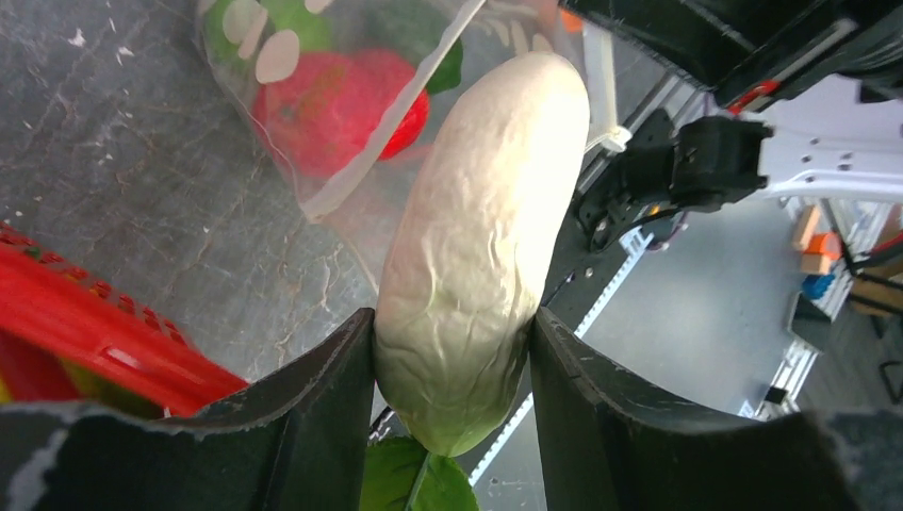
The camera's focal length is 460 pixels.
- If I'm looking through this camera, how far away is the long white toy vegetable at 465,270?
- 12.0 cm.
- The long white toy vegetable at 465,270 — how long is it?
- 11.9 cm.
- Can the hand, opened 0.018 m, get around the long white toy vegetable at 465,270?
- No.
